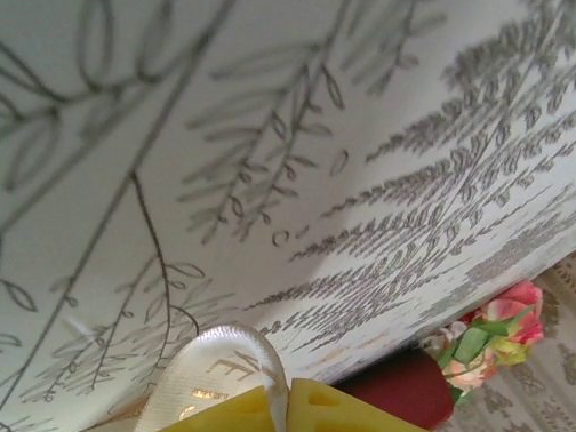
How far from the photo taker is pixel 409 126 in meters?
0.06

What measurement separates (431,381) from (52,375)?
0.36m

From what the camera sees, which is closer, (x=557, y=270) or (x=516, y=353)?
(x=516, y=353)

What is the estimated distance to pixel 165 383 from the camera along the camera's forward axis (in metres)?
0.10

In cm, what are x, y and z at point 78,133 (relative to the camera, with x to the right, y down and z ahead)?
(-1.7, -0.7, 3.6)

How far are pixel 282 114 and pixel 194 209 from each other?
0.051 feet

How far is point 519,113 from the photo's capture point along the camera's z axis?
0.257 feet

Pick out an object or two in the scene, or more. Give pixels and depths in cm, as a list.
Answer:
- red flower pot (398,385): 35.8 cm

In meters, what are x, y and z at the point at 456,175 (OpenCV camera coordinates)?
(0.033, -0.008, 0.088)

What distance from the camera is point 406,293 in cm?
16.6

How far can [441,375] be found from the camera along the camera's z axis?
374mm

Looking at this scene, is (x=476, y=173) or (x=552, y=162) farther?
(x=552, y=162)

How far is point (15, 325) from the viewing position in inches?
2.11

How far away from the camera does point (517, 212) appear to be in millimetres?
145

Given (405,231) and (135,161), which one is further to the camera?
(405,231)

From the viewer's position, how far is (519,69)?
0.07m

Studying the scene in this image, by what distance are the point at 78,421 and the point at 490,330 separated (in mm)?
362

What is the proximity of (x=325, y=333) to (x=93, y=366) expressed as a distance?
0.09 meters
